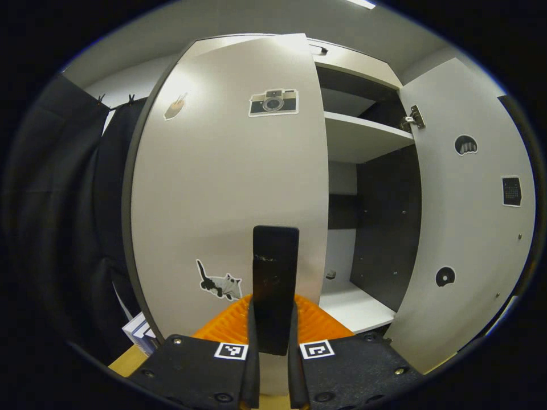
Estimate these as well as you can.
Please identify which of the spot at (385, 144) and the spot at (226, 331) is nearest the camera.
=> spot at (226, 331)
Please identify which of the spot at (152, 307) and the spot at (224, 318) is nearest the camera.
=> spot at (224, 318)
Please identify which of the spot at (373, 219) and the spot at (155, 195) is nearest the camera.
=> spot at (155, 195)
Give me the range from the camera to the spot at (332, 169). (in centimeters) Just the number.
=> 55.2
